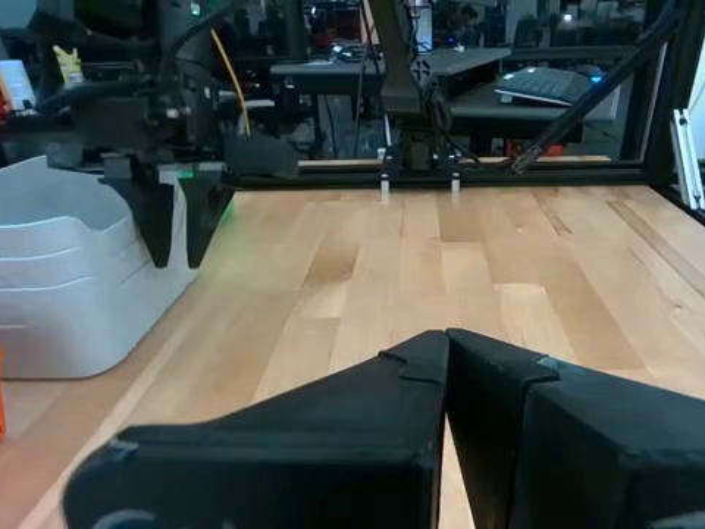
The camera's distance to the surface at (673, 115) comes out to 62.2 cm.
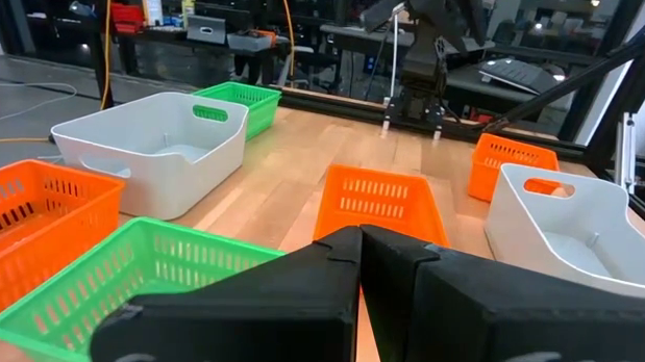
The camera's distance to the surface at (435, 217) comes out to 31.6 cm.
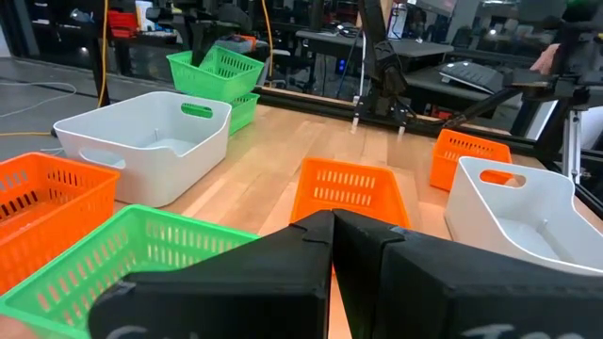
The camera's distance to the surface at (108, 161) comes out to 34.5 cm.
